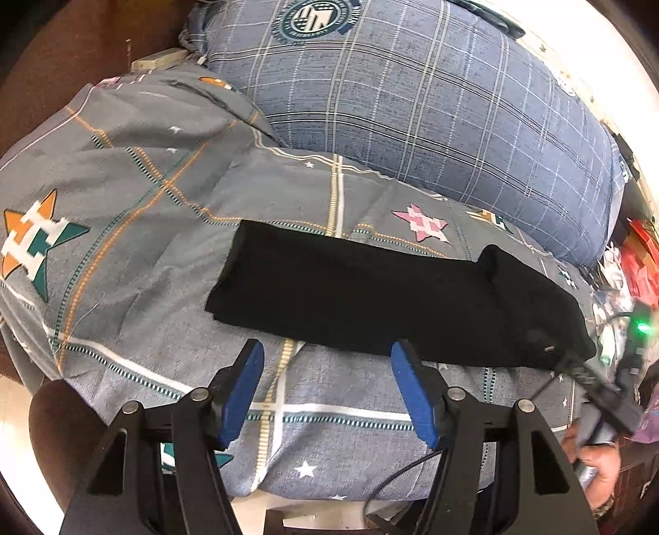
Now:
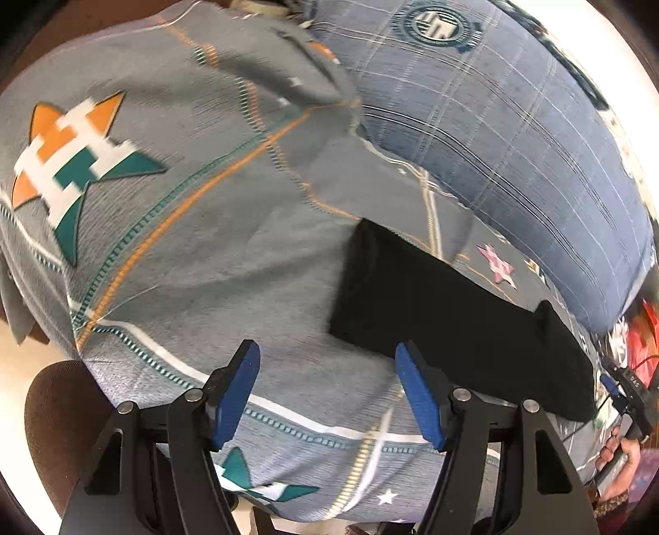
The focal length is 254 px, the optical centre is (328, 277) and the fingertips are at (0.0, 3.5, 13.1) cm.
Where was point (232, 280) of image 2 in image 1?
[145, 293]
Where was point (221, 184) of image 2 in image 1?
[128, 228]
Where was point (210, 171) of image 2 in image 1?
[119, 221]
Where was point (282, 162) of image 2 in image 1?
[181, 198]
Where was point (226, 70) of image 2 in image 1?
[119, 143]
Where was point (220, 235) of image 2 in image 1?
[132, 263]
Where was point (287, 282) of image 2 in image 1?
[186, 288]
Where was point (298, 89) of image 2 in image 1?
[182, 134]
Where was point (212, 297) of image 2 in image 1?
[136, 310]
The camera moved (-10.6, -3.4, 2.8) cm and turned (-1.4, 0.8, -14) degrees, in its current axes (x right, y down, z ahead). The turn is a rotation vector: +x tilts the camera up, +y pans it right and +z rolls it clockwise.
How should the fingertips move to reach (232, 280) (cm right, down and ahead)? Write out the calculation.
Same point in image 1: (145, 293)
Lens distortion: too large to triangulate
Depth: about 16.3 cm
Right of the camera: about -6.5 cm
Down from the camera: about 0.2 cm
From the fingertips = (right, down, depth) - fingertips = (-6.5, 0.2, 16.3) - (0.0, 3.5, 13.1) = (-6.5, -3.3, 3.2) cm
Between the fingers? no
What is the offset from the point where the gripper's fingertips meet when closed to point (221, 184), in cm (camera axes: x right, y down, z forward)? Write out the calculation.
Same point in image 1: (128, 228)
Lens distortion: too large to triangulate
Depth: about 14.9 cm
Right of the camera: about -7.1 cm
Down from the camera: about -6.1 cm
From the fingertips = (right, down, depth) - fingertips = (-7.1, -6.1, 14.9) - (0.0, 3.5, 13.1) = (-7.1, -9.6, 1.8) cm
Between the fingers? no
